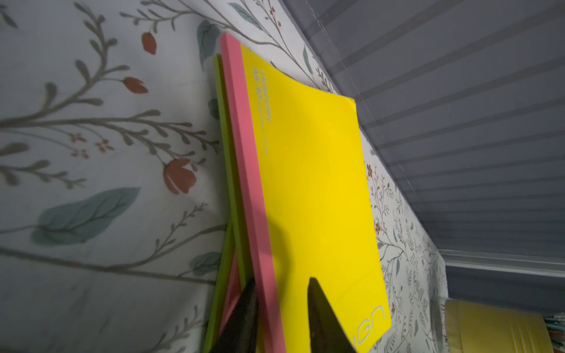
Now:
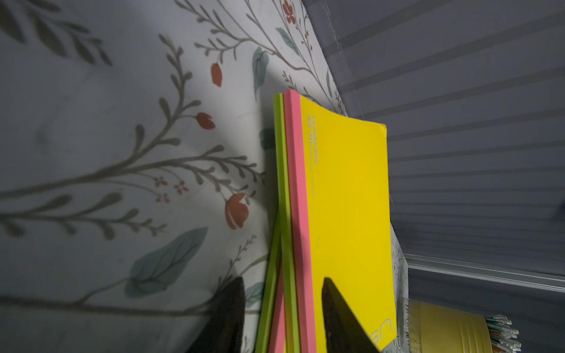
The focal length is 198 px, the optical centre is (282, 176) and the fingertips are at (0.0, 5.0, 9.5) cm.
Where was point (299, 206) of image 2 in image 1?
[246, 159]
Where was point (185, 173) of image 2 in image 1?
[109, 133]
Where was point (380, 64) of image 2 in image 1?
[366, 34]
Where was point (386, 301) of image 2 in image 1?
[376, 285]
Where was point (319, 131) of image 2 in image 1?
[271, 90]
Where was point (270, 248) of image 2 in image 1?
[227, 219]
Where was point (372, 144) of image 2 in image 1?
[341, 117]
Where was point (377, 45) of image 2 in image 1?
[359, 14]
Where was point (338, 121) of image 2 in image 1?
[297, 86]
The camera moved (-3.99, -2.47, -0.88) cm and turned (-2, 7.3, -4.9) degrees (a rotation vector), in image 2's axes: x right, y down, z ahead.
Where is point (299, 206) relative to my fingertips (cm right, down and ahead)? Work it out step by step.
Same point in image 1: (246, 159)
Lens distortion: small
With the camera's turn undone = (246, 159) rotated by (2, -7.3, 4.9) degrees = (221, 147)
Shift in x = 221 - 299 = -78 px
Pixels from centre = 221 - 282 = -61 px
Depth = (focal length * move right - pixels from centre * move ahead) / shift = (198 * (-3.99) - (-61) * (-0.88)) / (-78) = (-790.02 - 53.68) / (-78) = -843.7 / (-78) = 10.8 cm
Right of the camera: about 1.0 cm
Down from the camera: about 1.5 cm
Offset = (right, down, depth) - fingertips = (1.0, 1.5, 10.8) - (0.0, 5.0, 9.5) = (1.0, -3.5, 1.3) cm
Between the fingers? no
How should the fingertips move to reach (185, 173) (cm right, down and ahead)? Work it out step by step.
Same point in image 1: (109, 133)
Lens distortion: small
With the camera's turn undone = (109, 133) rotated by (2, -7.3, 4.9) degrees = (62, 101)
Shift in x = 62 - 185 = -123 px
Pixels from centre = 62 - 282 = -220 px
Depth = (focal length * move right - pixels from centre * move ahead) / shift = (198 * (-3.99) - (-220) * (-0.88)) / (-123) = (-790.02 - 193.6) / (-123) = -983.62 / (-123) = 8.0 cm
Right of the camera = (x - centre x) * depth / focal length = (185 - 282) * 8.0 / 198 = -3.9 cm
Down from the camera = (y - centre y) * depth / focal length = (173 - 176) * 8.0 / 198 = -0.1 cm
Offset = (right, down, depth) - fingertips = (-3.9, -0.1, 8.0) - (0.0, 5.0, 9.5) = (-3.9, -5.1, -1.5) cm
Between the fingers? no
